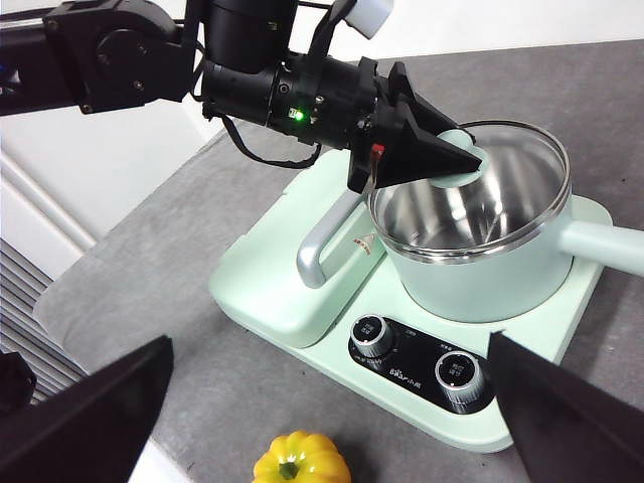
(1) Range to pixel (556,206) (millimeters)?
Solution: 318
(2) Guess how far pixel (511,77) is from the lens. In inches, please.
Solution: 28
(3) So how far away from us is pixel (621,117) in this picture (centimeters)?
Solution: 55
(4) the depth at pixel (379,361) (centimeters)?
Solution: 39
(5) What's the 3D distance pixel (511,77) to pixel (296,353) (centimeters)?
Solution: 55
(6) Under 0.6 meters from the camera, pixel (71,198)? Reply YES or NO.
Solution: NO.
